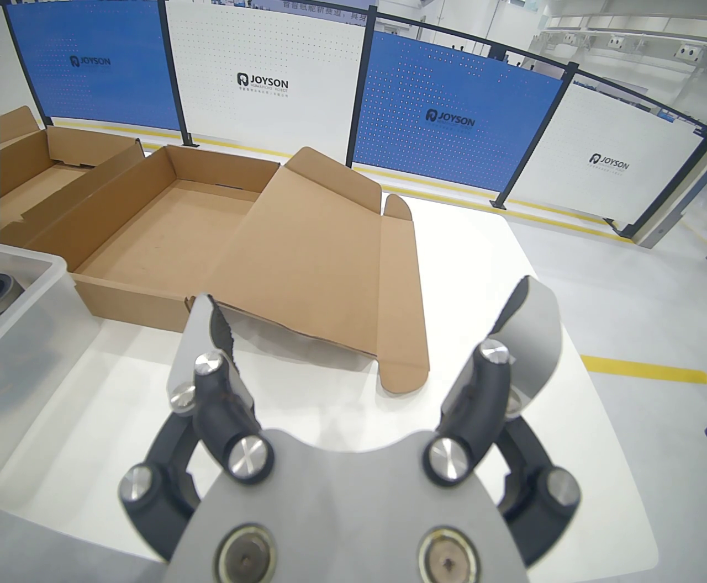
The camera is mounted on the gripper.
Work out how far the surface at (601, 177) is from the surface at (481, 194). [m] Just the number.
0.98
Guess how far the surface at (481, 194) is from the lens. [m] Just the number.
2.47
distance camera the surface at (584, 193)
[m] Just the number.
2.27
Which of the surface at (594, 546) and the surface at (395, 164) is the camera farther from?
surface at (395, 164)
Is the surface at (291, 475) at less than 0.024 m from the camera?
nope
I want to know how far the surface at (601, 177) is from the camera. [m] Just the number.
2.15
